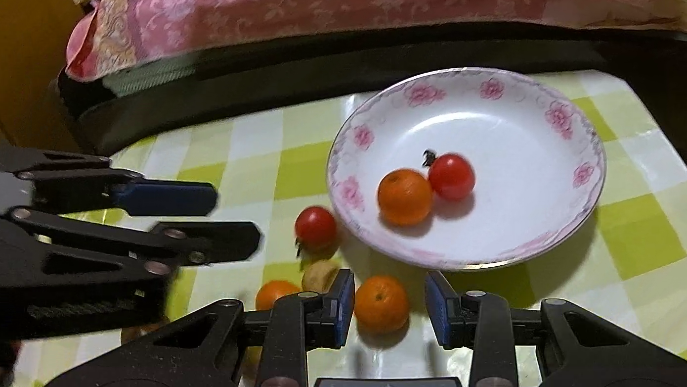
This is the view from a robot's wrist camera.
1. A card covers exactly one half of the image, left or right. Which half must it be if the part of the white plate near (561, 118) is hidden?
Right.
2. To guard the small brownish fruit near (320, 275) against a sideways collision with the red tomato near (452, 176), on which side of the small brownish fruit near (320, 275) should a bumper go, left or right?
Right.
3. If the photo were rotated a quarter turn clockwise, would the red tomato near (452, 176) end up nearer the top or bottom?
Bottom.
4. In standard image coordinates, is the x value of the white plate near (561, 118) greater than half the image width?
Yes.
